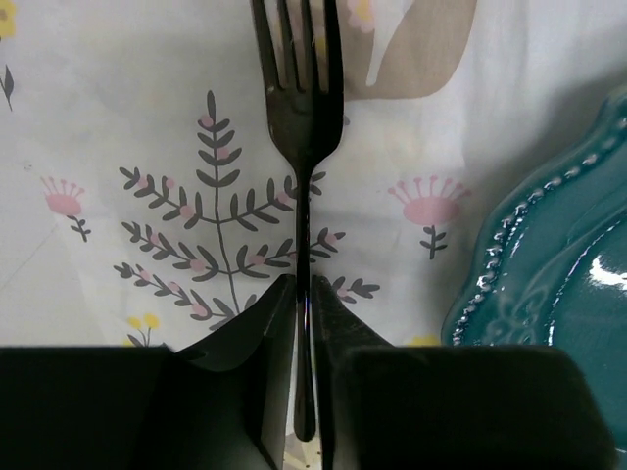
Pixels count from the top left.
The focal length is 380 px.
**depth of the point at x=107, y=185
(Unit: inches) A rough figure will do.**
6 inches.

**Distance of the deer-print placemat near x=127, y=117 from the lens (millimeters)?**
129 millimeters.

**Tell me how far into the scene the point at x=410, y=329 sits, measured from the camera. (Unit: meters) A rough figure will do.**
0.15 meters.

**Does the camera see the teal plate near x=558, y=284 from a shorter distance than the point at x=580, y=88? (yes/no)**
No.

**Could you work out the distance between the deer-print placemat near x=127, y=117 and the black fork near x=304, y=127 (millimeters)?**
62 millimeters.

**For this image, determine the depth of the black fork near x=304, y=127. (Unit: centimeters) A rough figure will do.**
12 centimeters.

